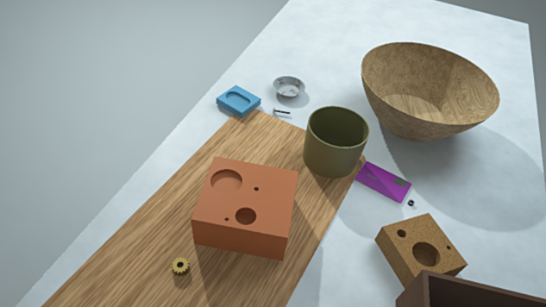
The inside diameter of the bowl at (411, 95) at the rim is 247 mm.
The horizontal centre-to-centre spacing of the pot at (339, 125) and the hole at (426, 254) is 230 mm.
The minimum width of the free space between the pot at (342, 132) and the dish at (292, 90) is 115 mm.
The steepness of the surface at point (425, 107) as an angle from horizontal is 0 deg.
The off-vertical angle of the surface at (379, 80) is 35 deg.
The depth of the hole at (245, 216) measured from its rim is 15 mm.
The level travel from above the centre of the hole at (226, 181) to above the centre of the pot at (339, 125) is 208 mm.
